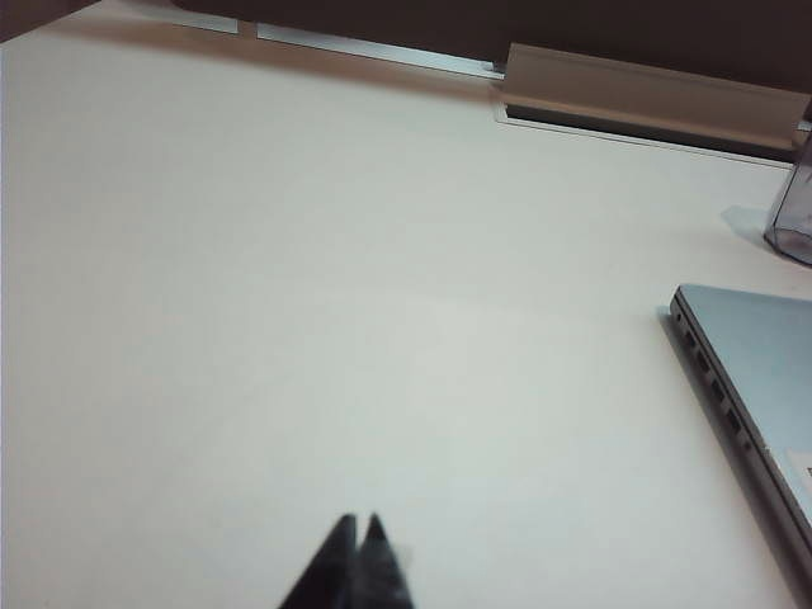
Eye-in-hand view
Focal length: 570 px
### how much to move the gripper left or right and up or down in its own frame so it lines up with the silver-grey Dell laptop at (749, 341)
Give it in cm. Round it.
19 to the right / 9 down

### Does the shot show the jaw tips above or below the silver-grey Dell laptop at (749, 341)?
below

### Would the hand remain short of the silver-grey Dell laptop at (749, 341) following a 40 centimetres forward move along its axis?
no

